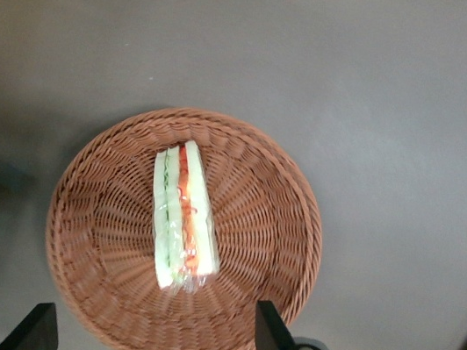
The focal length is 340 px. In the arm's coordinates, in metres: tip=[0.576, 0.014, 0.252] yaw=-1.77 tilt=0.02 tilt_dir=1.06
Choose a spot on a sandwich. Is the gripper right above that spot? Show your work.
Sandwich: pixel (185, 217)
Spot straight below the gripper: (191, 226)
Offset right in the image ≈ -0.006 m
Offset up in the image ≈ 0.007 m
Image right, in the arm's axes = (cos(yaw), sin(yaw)) = (cos(-1.77), sin(-1.77)) = (-0.198, -0.980)
Image up, in the arm's axes = (-sin(yaw), cos(yaw)) = (0.980, -0.198)
Move = offset right × image right + offset up × image up = -0.006 × (-0.198, -0.980) + 0.007 × (0.980, -0.198) = (0.008, 0.004) m
Goal = tip + move = (0.576, 0.014) + (0.008, 0.004) = (0.584, 0.018) m
Distance to move = √(0.008² + 0.004²) = 0.009 m
Lined up (within 0.02 m)? 0.009 < 0.02, so yes
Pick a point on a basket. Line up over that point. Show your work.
Basket: pixel (96, 241)
Spot straight below the gripper: (191, 226)
Offset right in the image ≈ -0.119 m
Offset up in the image ≈ -0.043 m
Image right, in the arm's axes = (cos(yaw), sin(yaw)) = (cos(-1.77), sin(-1.77)) = (-0.198, -0.980)
Image up, in the arm's axes = (-sin(yaw), cos(yaw)) = (0.980, -0.198)
Move = offset right × image right + offset up × image up = -0.119 × (-0.198, -0.980) + (-0.043) × (0.980, -0.198) = (-0.019, 0.125) m
Goal = tip + move = (0.576, 0.014) + (-0.019, 0.125) = (0.557, 0.139) m
Distance to move = √((-0.019)² + 0.125²) = 0.126 m
Lined up before moving (within 0.02 m)? 0.126 ≥ 0.02, so no
